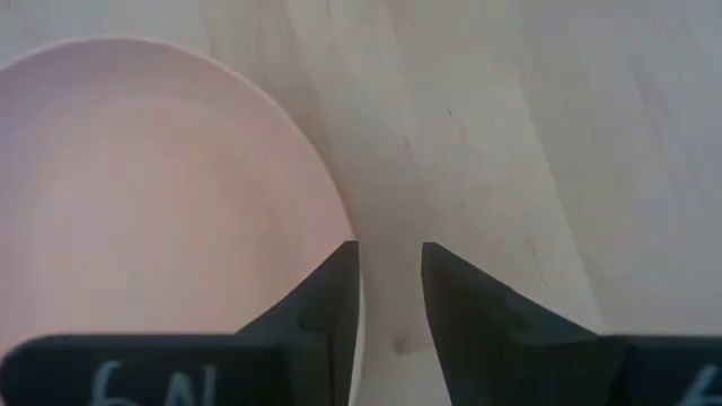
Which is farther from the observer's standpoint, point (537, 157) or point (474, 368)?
point (537, 157)

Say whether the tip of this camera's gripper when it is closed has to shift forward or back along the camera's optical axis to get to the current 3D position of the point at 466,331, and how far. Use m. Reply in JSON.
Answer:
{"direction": "back", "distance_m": 0.036}

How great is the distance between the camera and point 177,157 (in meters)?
0.18

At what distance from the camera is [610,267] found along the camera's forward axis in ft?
0.53

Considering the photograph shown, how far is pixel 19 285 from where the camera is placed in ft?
0.59

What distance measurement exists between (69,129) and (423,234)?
7.05 inches

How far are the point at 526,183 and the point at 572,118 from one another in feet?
0.11

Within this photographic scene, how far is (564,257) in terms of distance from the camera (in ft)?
0.54

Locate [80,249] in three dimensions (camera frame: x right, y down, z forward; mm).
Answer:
(-140, 23, 182)

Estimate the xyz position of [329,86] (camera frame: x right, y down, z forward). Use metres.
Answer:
(-0.015, -0.057, 0.178)

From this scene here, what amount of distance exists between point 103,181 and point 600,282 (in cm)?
24.1

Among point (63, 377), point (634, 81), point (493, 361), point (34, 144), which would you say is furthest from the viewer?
point (34, 144)

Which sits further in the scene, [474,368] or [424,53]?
[424,53]

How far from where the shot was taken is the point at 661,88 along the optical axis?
15.3 cm

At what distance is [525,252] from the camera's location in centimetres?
16.7

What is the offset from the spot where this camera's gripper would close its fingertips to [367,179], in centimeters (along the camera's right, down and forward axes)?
(-0.7, -3.0, 6.6)

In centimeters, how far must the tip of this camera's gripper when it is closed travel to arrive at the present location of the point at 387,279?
7.2

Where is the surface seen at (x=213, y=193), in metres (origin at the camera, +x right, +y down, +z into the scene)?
(-0.070, -0.005, 0.176)

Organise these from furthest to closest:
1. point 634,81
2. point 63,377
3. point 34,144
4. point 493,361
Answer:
point 34,144
point 634,81
point 493,361
point 63,377

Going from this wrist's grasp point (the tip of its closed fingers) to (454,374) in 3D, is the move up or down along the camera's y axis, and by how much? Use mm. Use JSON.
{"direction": "down", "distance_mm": 20}

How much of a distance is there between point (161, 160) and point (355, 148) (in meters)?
0.10

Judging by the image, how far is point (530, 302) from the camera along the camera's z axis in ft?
0.23

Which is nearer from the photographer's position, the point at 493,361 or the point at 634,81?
the point at 493,361

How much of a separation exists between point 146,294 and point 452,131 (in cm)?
16.7

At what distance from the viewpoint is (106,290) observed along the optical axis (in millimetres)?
180

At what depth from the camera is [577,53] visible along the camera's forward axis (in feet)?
0.53

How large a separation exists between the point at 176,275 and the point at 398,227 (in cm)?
11.0
